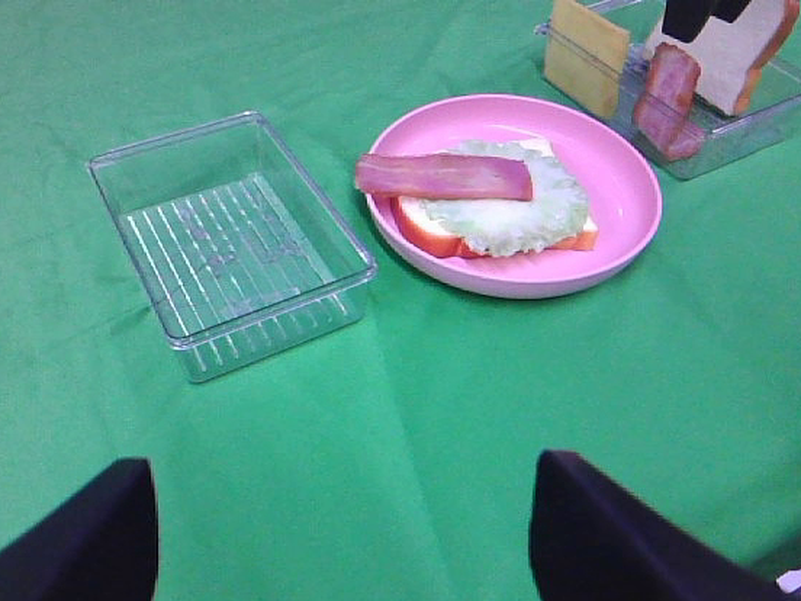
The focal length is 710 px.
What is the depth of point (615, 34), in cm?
56.0
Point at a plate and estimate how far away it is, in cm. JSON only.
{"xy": [615, 174], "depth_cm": 54.3}
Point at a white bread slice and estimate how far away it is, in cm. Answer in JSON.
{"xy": [732, 51], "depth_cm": 59.4}
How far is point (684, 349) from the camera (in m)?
0.454
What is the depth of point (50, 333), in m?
0.462
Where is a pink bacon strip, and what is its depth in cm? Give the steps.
Location: (441, 174)
Opposite edges: (356, 174), (530, 177)
Span in pixels = sqrt((530 - 356)**2 + (177 - 174)**2) = 174 px
Actual span ~ 12.4 cm
Depth = focal length * actual span / span in pixels = 710 * 12.4 / 174 = 50.6 cm
